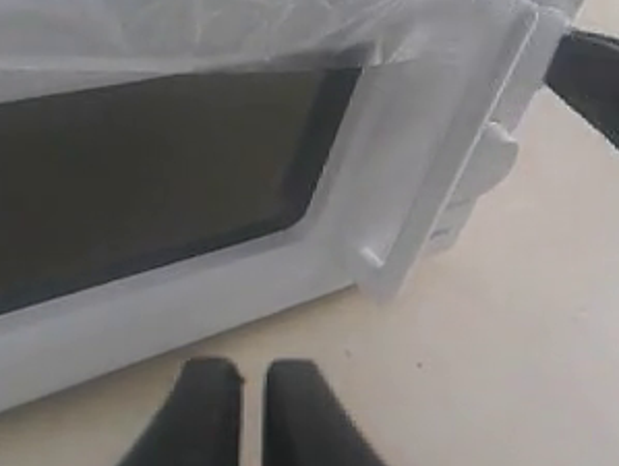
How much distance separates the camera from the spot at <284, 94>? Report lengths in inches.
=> 16.0 inches
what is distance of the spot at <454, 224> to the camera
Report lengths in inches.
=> 24.7 inches
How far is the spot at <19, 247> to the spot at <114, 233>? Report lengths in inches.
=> 1.7 inches
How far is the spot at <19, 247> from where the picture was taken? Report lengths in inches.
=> 15.7 inches
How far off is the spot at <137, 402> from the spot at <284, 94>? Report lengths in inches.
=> 7.8 inches
